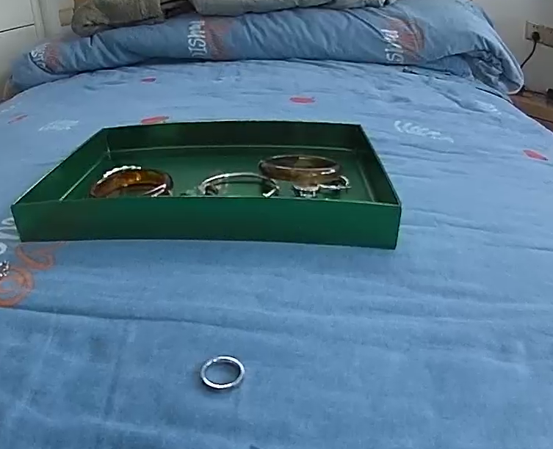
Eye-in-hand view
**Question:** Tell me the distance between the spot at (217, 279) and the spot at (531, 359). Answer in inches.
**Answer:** The distance is about 7.9 in.

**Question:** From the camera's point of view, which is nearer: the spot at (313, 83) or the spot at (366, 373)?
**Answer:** That's the spot at (366, 373).

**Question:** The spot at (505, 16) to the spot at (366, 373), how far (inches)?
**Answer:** Around 73.1 in, point to point.

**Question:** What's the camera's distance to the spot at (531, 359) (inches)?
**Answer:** That's 8.9 in.

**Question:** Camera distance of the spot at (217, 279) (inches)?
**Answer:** Roughly 11.0 in.

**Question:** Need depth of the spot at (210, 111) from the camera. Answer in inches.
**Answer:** About 26.7 in.

